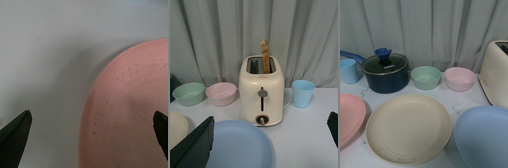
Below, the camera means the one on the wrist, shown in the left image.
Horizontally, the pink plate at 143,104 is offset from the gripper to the right.
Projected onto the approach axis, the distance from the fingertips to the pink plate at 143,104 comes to 5 centimetres.
